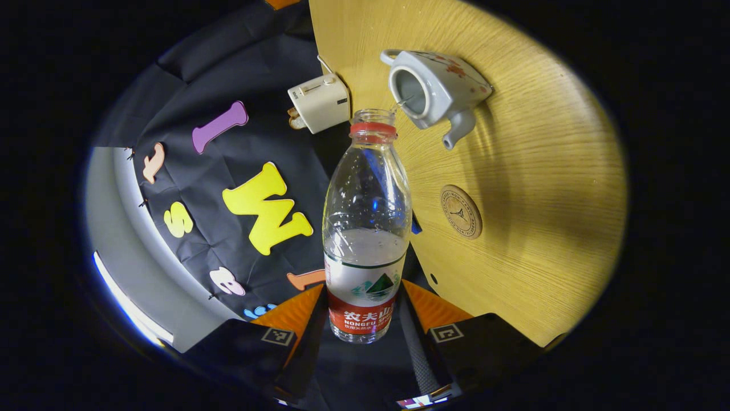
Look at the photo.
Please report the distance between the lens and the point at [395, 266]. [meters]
Seen from the camera, the point at [395, 266] lies at a depth of 0.112 m.

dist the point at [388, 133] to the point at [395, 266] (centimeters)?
Taking depth into account, the point at [388, 133] and the point at [395, 266] are 9.6 cm apart.

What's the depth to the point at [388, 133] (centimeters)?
From where the picture was taken, the point at [388, 133] is about 10.5 cm away.

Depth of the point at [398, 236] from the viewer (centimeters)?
Along the camera's viewing axis, the point at [398, 236] is 10.9 cm out.

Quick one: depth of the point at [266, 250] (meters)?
The estimated depth of the point at [266, 250] from the camera is 0.736 m.

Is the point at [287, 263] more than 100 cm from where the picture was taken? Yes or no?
No.

